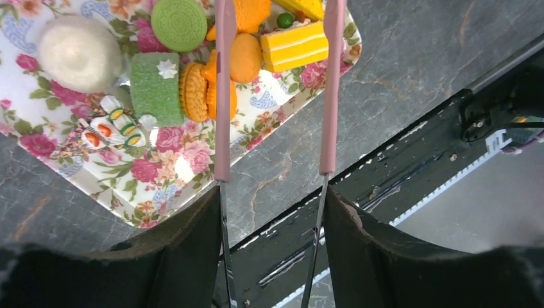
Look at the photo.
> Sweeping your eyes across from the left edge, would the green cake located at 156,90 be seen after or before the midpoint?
before
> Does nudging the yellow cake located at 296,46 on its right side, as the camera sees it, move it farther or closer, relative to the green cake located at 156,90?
closer
